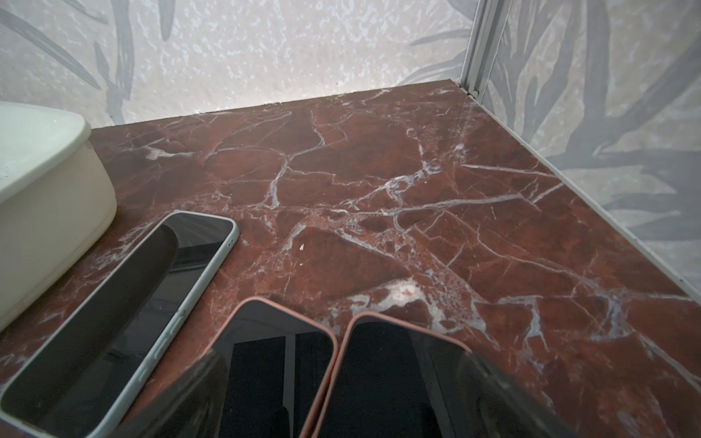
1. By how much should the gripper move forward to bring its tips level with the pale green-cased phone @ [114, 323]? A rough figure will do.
2 inches
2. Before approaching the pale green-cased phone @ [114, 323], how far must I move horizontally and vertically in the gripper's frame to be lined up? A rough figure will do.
left 6 inches, down 2 inches
